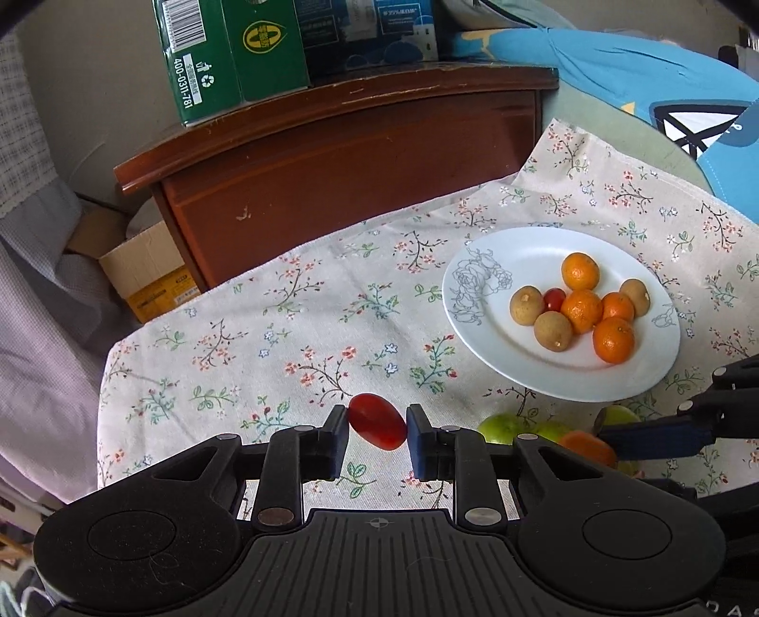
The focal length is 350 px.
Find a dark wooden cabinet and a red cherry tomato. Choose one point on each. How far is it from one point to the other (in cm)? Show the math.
Dark wooden cabinet: at (356, 157), depth ≈ 31.9 cm
Red cherry tomato: at (377, 427), depth ≈ 14.9 cm
Gap in the image plane ≈ 21.1 cm
Depth gap = 31.9 - 14.9 = 17.0 cm
Total distance = √(gap in the image plane² + depth gap²) = √(21.1² + 17.0²) = 27.1 cm
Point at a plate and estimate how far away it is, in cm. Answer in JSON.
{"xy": [475, 304], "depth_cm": 26.3}
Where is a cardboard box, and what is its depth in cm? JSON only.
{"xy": [143, 280], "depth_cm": 40.0}
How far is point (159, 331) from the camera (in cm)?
30.0
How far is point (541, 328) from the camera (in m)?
0.22
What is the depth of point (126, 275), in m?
0.39
